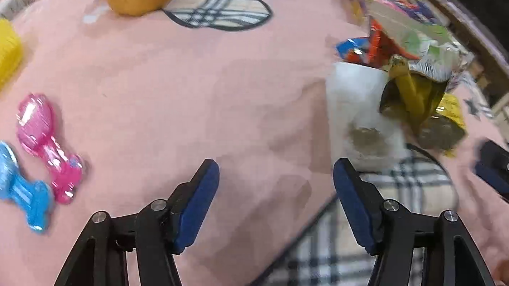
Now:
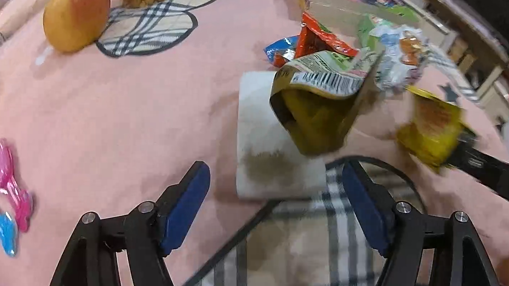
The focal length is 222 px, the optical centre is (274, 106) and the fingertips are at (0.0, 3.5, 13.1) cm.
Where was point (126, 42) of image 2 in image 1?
[202, 15]
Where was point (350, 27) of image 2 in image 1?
[399, 37]
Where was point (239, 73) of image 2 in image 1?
[323, 63]
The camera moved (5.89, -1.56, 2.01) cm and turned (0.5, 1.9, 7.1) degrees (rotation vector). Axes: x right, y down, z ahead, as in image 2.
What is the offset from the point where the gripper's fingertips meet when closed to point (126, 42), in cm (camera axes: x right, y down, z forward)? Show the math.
Same point in image 1: (202, 15)
Lens distortion: too large to triangulate
Estimated depth: about 18.5 cm
Right of the camera: about -15.2 cm
Down from the camera: about -6.6 cm
Offset = (right, down, depth) - fingertips = (-15.2, -6.6, 18.5) - (0.0, 3.5, 13.1) = (-15.2, -10.1, 5.4) cm
If I closed now, would that point be between the fingertips? no
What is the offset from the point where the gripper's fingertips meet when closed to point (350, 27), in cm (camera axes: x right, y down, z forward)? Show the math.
Same point in image 1: (399, 37)
Lens distortion: too large to triangulate
Estimated depth: about 26.3 cm
Right of the camera: about 9.9 cm
Down from the camera: about -10.3 cm
Offset = (right, down, depth) - fingertips = (9.9, -10.3, 26.3) - (0.0, 3.5, 13.1) = (9.9, -13.8, 13.2) cm
If I closed now, would that point be between the fingertips? no
